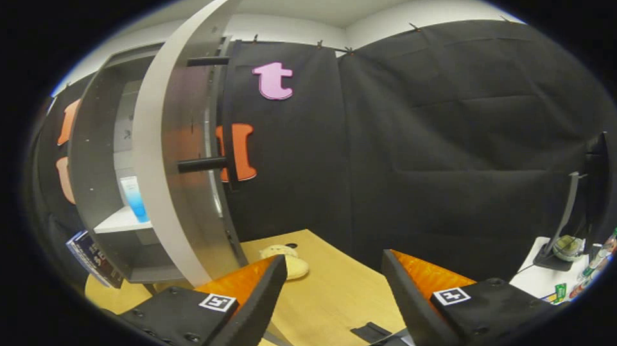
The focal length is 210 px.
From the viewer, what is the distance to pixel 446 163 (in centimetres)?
77.1

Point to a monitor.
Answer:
(592,190)

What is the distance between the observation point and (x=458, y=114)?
2.326ft

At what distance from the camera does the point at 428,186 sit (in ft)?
2.767

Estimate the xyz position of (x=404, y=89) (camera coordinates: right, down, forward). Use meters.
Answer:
(0.468, -0.498, 0.910)

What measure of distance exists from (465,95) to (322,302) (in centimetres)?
104.1

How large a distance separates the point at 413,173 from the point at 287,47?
3.713ft

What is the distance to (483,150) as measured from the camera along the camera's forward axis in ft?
2.079

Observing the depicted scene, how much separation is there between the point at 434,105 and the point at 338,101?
589mm

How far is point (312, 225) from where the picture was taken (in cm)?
115.4

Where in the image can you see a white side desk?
(540, 277)

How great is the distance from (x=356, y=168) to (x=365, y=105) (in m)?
0.422

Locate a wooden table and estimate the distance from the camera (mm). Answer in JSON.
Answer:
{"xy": [338, 305], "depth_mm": 449}

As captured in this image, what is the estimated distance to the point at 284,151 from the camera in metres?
1.094

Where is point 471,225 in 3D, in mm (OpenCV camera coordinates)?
(692, 251, 673)

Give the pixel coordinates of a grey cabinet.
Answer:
(107, 158)

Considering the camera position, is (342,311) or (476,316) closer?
(476,316)

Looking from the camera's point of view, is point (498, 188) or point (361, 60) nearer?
point (498, 188)

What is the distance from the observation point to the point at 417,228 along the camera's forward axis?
88.8 centimetres

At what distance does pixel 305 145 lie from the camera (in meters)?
1.136

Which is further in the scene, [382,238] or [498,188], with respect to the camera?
[382,238]
